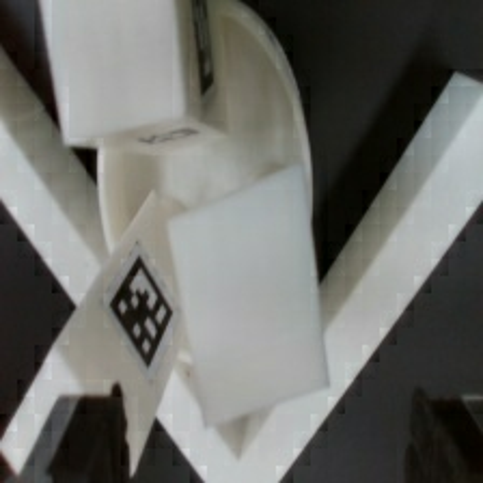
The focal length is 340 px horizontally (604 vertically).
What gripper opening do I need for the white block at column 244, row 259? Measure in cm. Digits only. 3.4
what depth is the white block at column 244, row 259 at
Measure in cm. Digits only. 8.6
